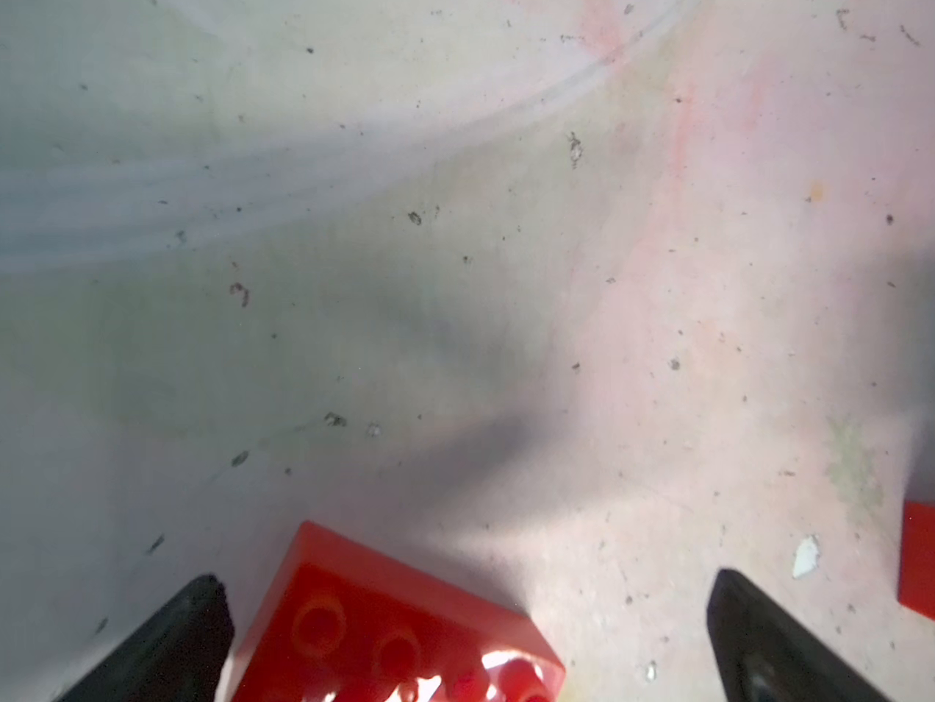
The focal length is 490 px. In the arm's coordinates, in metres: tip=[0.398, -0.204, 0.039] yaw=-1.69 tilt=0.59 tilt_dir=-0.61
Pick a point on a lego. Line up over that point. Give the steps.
Lego: at (361, 636)
Going straight down, the gripper lands at: (435, 526)
Gap right in the image ≈ -0.019 m
Gap up in the image ≈ -0.008 m
Image right, in the arm's axes = (cos(yaw), sin(yaw)) = (cos(-1.69), sin(-1.69)) = (-0.119, -0.993)
Image up, in the arm's axes = (-sin(yaw), cos(yaw)) = (0.993, -0.119)
Move = gap right × image right + gap up × image up = -0.019 × (-0.119, -0.993) + (-0.008) × (0.993, -0.119) = (-0.006, 0.020) m
Target = tip + move = (0.398, -0.204) + (-0.006, 0.020) = (0.392, -0.184) m
Length of the move = √((-0.006)² + 0.020²) = 0.021 m
Lined up before the move (within 0.02 m)? 0.021 ≥ 0.02, so no
